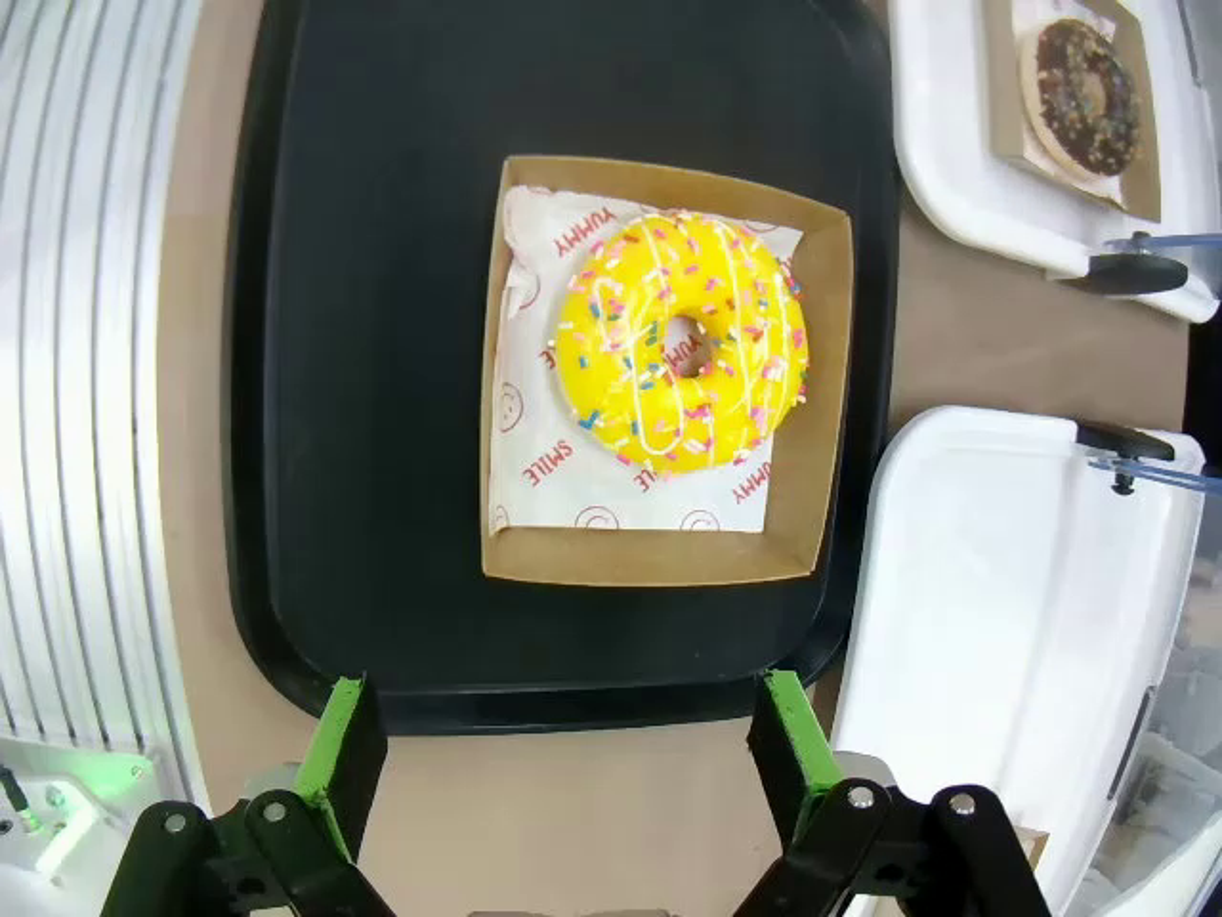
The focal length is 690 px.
Q: Tell me how wide the yellow donut is.
A: 9.0 centimeters
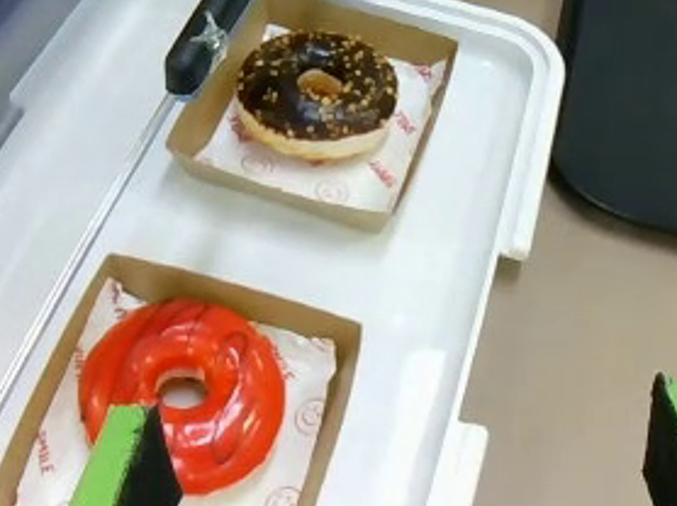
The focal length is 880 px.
Q: Tell me how wide the chocolate donut at pixel (317, 96) is.
A: 9.1 centimeters
